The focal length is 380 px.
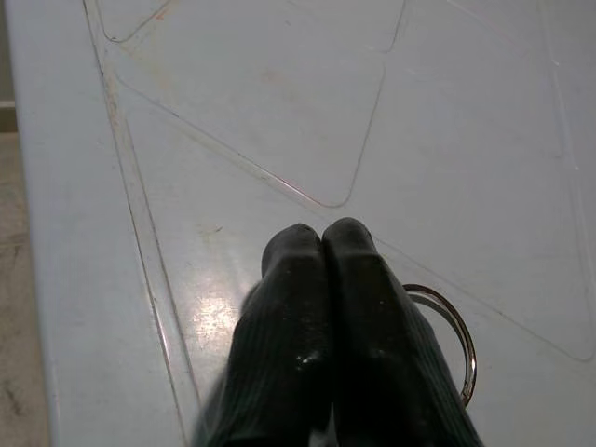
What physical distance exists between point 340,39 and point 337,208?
0.106 metres

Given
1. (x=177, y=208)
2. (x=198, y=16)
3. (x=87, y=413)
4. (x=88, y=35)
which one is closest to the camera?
(x=87, y=413)

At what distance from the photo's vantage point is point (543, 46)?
0.875 ft

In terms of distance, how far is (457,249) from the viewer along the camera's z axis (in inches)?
5.54

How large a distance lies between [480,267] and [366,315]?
0.096 metres

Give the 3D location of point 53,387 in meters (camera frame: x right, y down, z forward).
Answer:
(-0.054, 0.038, 0.082)

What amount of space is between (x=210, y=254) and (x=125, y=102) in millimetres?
66

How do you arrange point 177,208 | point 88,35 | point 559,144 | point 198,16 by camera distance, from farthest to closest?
point 559,144
point 198,16
point 88,35
point 177,208

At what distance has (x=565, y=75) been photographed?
0.252 meters

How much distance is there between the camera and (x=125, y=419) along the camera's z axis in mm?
85

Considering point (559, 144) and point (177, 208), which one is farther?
point (559, 144)

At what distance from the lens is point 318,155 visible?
14.5cm

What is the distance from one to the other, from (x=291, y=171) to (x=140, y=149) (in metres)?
0.052

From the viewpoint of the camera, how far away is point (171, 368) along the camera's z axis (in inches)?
3.67

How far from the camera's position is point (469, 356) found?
119 mm

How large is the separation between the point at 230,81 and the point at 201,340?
104 mm

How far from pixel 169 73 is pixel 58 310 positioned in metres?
0.097

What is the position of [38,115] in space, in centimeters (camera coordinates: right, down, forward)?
(-8.4, -3.3, 12.0)

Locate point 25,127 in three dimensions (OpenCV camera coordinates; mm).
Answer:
(-86, -28, 117)

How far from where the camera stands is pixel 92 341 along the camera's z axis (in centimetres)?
9.1

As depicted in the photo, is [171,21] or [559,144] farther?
[559,144]

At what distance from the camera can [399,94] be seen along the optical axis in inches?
7.17

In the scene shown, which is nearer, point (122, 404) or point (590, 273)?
point (122, 404)
